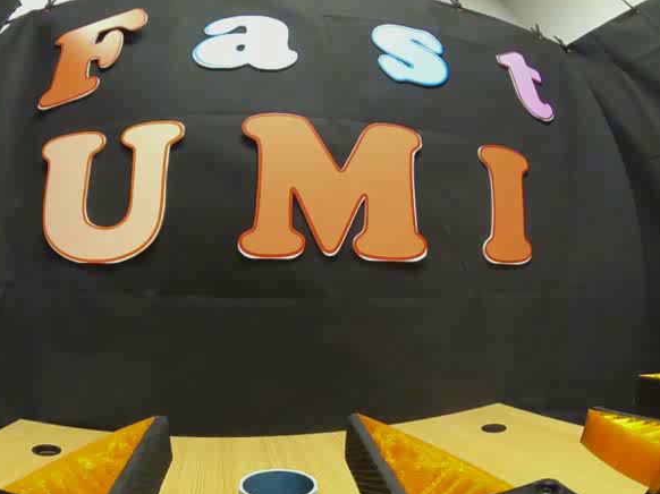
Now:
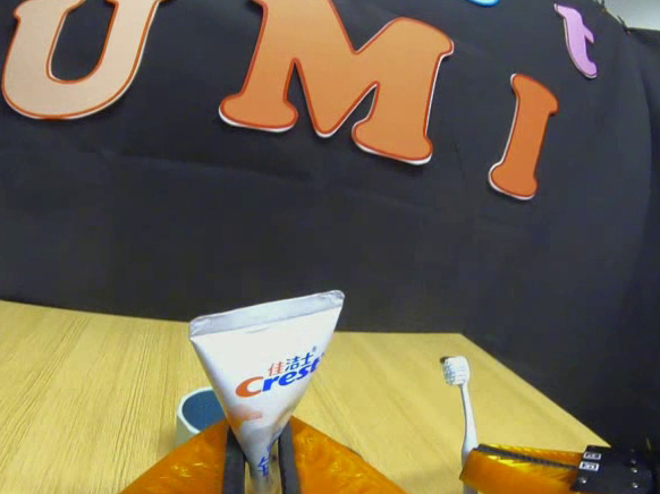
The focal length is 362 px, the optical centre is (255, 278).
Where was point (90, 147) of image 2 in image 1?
[133, 290]
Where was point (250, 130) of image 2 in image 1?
[268, 261]
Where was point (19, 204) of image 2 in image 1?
[83, 335]
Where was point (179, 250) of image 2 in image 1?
[221, 368]
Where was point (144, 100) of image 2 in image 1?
[172, 241]
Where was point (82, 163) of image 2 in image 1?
[133, 302]
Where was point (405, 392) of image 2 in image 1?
hidden
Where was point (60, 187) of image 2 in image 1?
[117, 321]
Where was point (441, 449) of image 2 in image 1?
out of view
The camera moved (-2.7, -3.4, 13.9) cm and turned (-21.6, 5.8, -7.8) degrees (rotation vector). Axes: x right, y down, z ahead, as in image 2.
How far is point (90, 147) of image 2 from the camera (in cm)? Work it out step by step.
In image 1: (133, 290)
Lens distortion: too large to triangulate
Estimated depth ≈ 52.7 cm
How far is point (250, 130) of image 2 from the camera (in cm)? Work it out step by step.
In image 1: (268, 261)
Lens distortion: too large to triangulate
Estimated depth ≈ 54.9 cm
